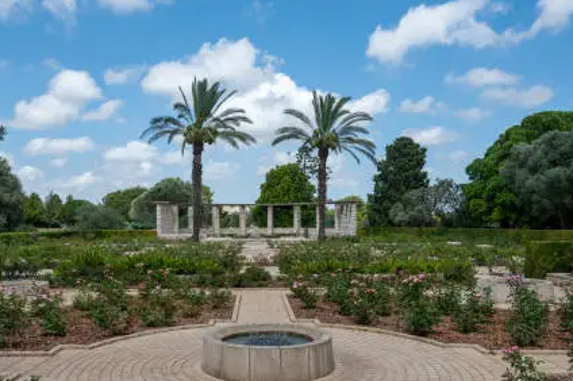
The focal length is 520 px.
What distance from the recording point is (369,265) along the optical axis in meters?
15.2

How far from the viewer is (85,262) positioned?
49.3 ft

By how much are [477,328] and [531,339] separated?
1.10m

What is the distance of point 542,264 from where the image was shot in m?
16.6

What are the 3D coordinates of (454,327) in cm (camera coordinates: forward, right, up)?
(910, 288, -237)

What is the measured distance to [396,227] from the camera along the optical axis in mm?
40750

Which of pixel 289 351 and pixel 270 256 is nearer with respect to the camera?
pixel 289 351

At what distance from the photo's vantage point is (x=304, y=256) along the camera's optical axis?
16979 mm

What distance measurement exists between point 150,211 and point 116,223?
1618cm

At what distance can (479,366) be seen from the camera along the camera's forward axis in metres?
6.87

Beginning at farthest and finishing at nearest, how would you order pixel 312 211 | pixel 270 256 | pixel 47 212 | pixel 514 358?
pixel 47 212, pixel 312 211, pixel 270 256, pixel 514 358

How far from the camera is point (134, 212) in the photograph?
202 ft

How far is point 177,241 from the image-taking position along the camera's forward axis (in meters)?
30.6

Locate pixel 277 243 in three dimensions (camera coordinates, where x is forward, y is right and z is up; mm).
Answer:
(30570, -542, -3152)

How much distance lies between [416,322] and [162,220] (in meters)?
31.6

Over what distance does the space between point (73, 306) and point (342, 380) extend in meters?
6.62

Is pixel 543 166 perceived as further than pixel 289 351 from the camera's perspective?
Yes

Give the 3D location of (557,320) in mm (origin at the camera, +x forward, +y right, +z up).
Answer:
(9959, 5003, -2432)

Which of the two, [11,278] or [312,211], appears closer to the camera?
[11,278]

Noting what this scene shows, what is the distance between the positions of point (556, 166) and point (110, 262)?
30122 mm

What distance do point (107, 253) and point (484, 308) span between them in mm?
12830

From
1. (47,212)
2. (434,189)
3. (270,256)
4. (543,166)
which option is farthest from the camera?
(47,212)

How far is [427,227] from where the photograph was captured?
1584 inches
